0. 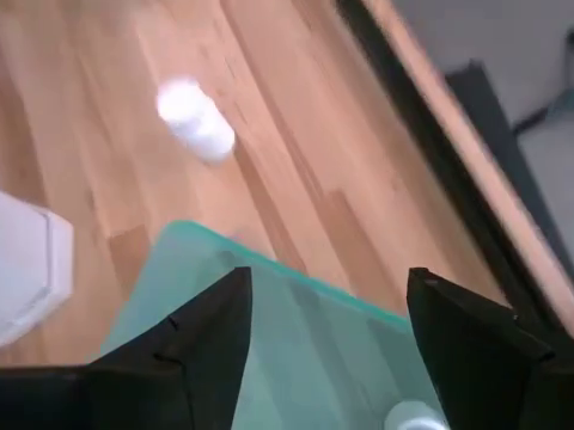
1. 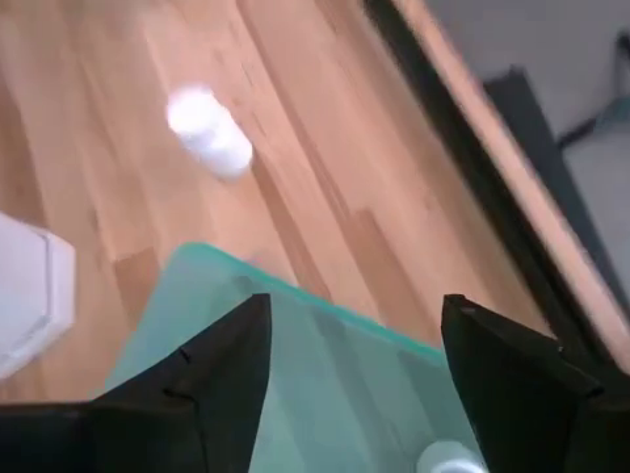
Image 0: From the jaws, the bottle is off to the left as seen in the photo.
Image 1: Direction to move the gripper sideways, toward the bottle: left.
